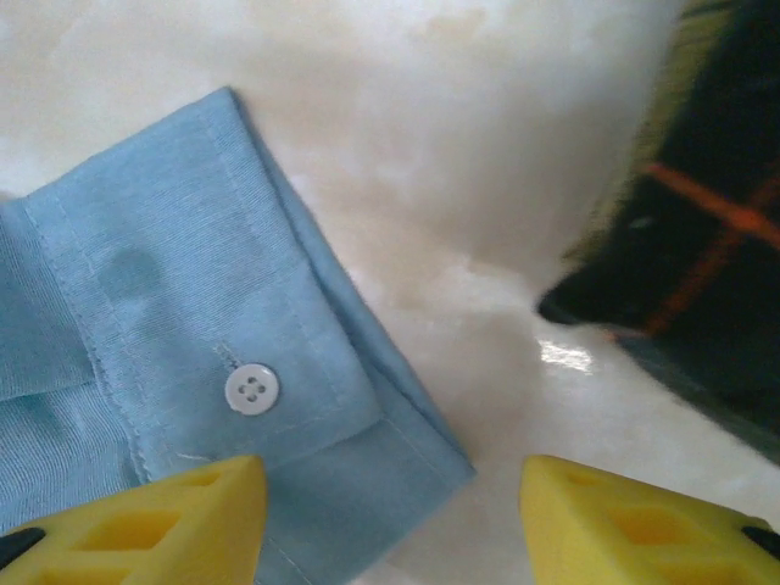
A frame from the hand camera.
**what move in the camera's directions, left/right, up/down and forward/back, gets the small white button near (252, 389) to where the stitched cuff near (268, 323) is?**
4 mm to the right, 16 mm up and 2 mm back

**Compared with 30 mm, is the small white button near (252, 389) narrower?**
yes

